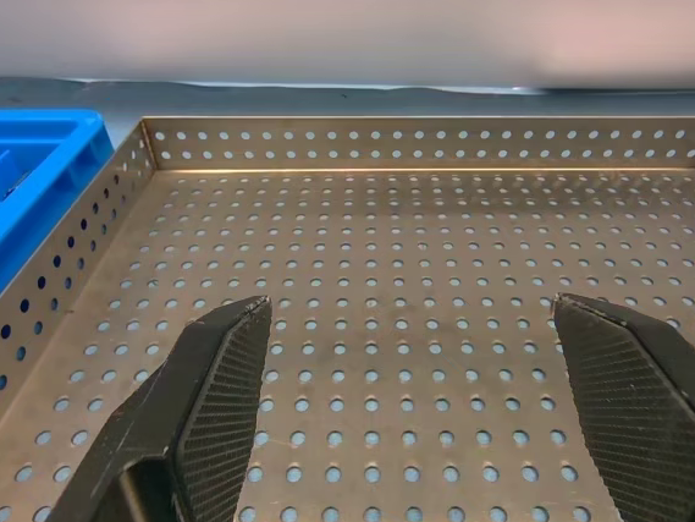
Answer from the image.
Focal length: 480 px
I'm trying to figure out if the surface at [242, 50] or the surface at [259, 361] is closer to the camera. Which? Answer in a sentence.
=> Weighing the surface at [242, 50] against the surface at [259, 361] for camera distance, the nearer is the surface at [259, 361].
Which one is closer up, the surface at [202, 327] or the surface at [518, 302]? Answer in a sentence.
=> Checking the surface at [202, 327] against the surface at [518, 302], the one with less depth is the surface at [202, 327].
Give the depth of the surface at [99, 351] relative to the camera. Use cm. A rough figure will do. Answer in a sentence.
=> Measured from the camera, the surface at [99, 351] is 25 centimetres away.
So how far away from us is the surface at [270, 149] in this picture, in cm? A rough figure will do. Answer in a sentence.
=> From where the picture was taken, the surface at [270, 149] is about 36 centimetres away.
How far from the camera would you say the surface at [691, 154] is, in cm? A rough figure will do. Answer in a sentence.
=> The camera sees the surface at [691, 154] at a depth of 36 centimetres.
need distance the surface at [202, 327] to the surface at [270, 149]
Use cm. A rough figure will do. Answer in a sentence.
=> From the surface at [202, 327] to the surface at [270, 149] it is 30 centimetres.
